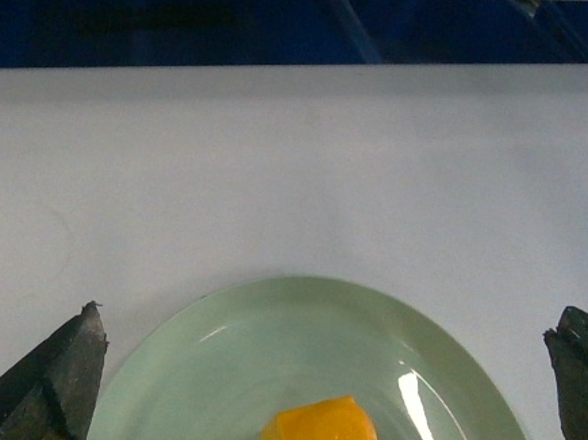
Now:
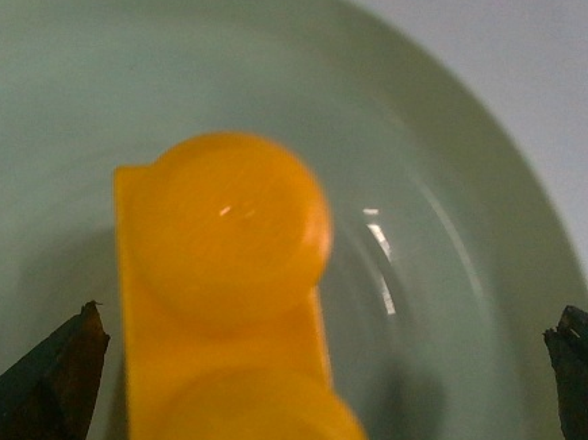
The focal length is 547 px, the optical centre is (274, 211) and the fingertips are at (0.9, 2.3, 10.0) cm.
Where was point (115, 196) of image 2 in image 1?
[279, 427]
